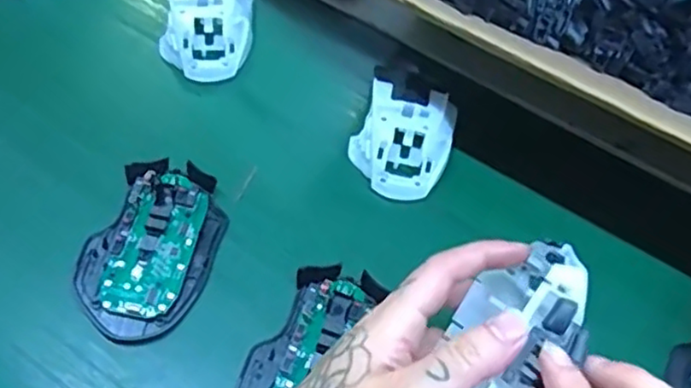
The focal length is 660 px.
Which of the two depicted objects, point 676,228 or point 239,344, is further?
point 676,228

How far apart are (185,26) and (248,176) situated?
4.95 inches

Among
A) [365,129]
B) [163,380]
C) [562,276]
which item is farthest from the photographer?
[365,129]

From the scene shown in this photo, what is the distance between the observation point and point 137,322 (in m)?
0.367

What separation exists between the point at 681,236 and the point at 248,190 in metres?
0.380

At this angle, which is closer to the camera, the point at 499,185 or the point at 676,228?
the point at 499,185

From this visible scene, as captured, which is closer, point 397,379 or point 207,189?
point 397,379

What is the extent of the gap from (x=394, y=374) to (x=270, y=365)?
0.381 ft

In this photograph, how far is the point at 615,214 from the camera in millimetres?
589

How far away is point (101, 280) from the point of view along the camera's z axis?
375mm

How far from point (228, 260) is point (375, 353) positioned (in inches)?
5.99

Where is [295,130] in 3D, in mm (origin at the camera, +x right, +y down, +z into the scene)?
(-40, -50, 515)

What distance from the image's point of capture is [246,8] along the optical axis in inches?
19.61

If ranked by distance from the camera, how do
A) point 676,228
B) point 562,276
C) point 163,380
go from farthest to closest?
point 676,228 → point 163,380 → point 562,276

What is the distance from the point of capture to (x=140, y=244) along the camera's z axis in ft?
1.265

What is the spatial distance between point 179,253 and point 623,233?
0.397m

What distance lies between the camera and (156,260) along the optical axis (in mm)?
381

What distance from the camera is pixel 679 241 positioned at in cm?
57.4

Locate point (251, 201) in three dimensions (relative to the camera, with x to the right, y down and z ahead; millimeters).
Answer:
(-61, 5, 424)

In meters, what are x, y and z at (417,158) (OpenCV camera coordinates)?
(0.048, -0.024, 0.443)

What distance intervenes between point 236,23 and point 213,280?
0.202 m

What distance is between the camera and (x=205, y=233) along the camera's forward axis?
15.85 inches

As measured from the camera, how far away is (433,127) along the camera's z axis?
44.0 centimetres
